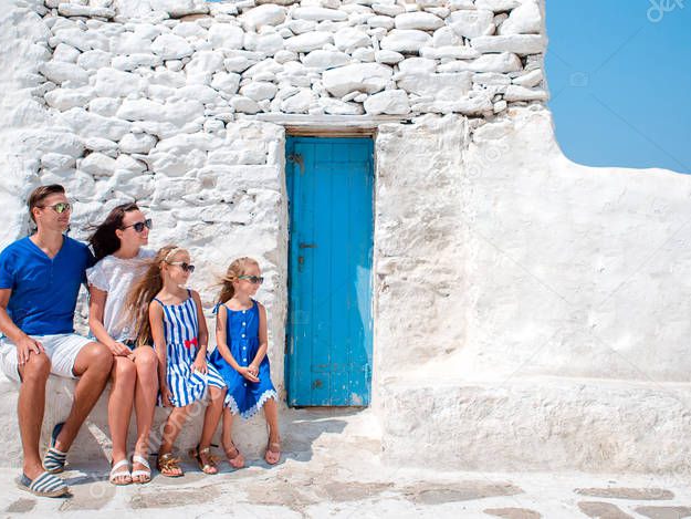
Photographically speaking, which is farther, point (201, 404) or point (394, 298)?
point (394, 298)

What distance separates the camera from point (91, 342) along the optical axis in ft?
10.7

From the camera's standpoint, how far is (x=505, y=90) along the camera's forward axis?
415cm

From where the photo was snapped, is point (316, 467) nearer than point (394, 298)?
Yes

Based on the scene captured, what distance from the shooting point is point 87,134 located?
4255 mm

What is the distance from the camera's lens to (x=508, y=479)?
10.7 ft

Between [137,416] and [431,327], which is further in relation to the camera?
[431,327]

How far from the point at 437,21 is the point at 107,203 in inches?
91.9

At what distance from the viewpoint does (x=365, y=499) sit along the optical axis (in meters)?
2.96

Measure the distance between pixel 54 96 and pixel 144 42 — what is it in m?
0.64

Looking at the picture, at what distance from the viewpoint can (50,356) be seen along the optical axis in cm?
325

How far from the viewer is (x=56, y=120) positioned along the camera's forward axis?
4253 millimetres

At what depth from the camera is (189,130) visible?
4266mm

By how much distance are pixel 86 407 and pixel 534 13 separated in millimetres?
3373

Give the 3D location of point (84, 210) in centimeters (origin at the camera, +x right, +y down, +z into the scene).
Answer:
(-157, -29, 417)

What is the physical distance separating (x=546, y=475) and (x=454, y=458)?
0.46 m

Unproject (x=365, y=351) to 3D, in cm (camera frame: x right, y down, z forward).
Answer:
(13, 60, 441)

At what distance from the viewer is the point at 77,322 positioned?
13.6 feet

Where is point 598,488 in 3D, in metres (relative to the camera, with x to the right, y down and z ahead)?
(1.19, 1.08, 3.12)

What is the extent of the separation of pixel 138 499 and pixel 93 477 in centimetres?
43

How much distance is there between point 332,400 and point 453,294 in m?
1.06
